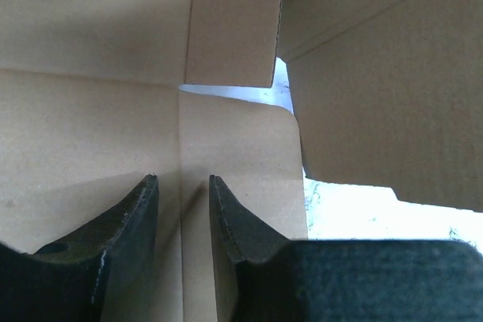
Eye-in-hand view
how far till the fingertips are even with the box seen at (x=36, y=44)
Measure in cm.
4 centimeters
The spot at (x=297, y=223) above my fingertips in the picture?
No
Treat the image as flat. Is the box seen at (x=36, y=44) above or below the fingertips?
Above
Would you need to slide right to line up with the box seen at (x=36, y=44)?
No
